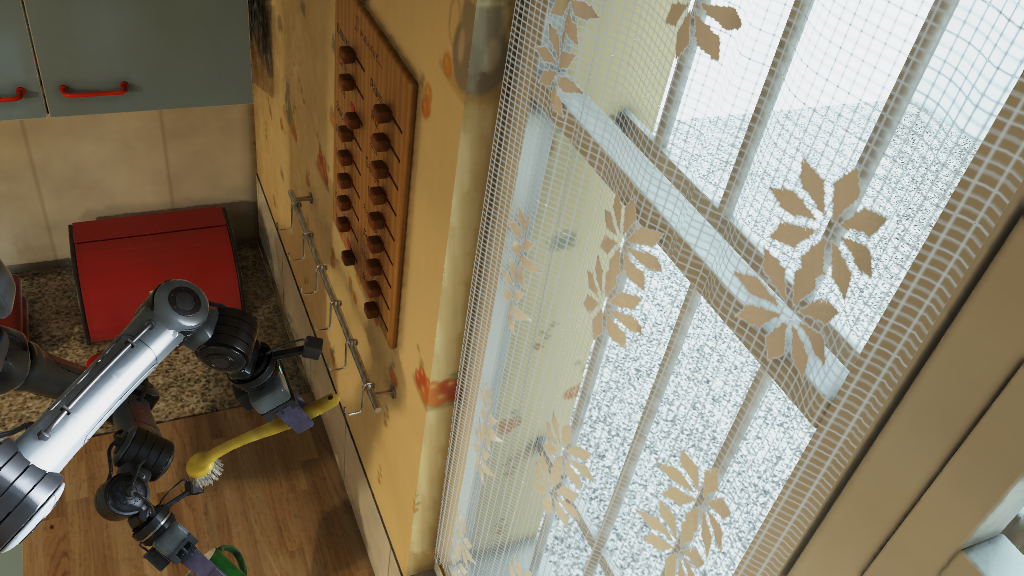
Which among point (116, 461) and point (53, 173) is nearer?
point (116, 461)

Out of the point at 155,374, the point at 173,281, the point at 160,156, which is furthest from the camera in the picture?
the point at 160,156

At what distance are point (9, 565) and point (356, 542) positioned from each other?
972mm

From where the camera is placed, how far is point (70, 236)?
2082 mm

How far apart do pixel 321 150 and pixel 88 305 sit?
0.882 metres

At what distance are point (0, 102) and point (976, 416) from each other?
176.3 centimetres

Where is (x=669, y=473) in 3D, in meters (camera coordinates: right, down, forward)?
(0.128, 0.151, 0.688)

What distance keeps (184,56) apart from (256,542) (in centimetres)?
99.3

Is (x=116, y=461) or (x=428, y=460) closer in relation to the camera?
(x=428, y=460)

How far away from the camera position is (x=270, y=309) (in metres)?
2.255

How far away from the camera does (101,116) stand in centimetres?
204.7

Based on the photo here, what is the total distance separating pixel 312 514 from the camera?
5.792 ft

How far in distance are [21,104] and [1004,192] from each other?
1.753m

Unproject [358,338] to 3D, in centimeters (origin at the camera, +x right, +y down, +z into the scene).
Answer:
(-27.2, 9.0, 149.9)

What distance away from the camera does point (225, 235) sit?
218.5cm

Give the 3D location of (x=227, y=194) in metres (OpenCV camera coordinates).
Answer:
(-0.783, -0.257, 2.325)

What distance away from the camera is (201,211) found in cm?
223.5

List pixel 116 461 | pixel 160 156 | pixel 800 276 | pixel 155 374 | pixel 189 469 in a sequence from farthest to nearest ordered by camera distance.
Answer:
1. pixel 160 156
2. pixel 155 374
3. pixel 116 461
4. pixel 189 469
5. pixel 800 276

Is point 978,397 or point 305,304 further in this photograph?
point 305,304

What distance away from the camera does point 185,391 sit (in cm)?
200.2

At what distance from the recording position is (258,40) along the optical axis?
6.456 ft

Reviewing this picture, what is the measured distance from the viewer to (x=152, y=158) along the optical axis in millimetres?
2169

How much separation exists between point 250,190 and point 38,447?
1.525 m
